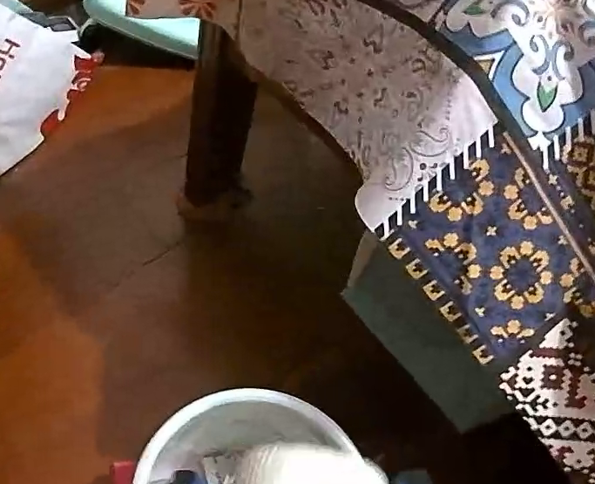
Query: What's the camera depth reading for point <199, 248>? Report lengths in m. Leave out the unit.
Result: 0.682
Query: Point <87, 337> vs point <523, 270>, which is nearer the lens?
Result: point <523, 270>
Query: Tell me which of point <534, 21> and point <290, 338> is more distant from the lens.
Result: point <290, 338>
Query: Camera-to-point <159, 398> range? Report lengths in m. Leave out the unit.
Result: 0.566
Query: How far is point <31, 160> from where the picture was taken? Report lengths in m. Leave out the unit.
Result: 0.704
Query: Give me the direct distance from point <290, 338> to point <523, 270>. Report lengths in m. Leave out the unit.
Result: 0.379
